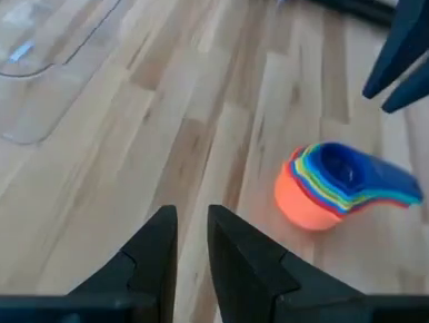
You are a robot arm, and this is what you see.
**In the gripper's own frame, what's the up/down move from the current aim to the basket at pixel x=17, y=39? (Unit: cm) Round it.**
Up by 4cm.

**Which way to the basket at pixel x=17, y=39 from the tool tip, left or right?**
Left.

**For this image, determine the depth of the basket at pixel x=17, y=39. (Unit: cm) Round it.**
46cm.

